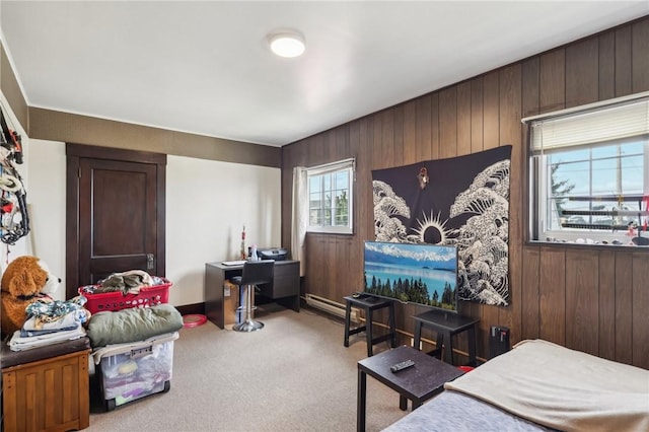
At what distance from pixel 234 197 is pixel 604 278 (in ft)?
13.8

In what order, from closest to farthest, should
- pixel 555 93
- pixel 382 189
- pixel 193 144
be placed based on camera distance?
pixel 555 93 → pixel 382 189 → pixel 193 144

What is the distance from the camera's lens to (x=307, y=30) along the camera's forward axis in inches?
79.2

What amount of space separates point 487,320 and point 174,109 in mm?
3746

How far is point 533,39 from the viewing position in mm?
2129

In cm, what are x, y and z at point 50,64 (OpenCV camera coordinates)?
(-216, -119, 245)

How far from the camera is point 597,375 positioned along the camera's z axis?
1.65 m

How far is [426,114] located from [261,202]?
2.88 metres

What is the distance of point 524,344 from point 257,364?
218cm

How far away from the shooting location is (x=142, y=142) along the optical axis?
3.97m

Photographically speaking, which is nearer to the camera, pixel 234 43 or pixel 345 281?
pixel 234 43

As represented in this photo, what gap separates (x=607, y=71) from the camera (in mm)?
2008

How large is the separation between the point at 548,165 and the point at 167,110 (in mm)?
3702

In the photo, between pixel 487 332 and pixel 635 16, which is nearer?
pixel 635 16

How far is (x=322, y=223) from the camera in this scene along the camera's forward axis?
454 centimetres

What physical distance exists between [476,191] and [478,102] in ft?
2.47

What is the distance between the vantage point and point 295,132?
14.5 ft

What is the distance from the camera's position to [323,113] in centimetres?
361

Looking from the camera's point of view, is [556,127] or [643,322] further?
[556,127]

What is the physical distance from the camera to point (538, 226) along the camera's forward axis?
7.72 feet

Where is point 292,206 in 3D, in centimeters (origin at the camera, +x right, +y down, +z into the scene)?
(-49, -15, 481)

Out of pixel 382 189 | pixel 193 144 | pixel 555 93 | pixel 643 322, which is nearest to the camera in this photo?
pixel 643 322

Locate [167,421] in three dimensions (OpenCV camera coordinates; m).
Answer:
(-1.04, 1.37, 2.08)
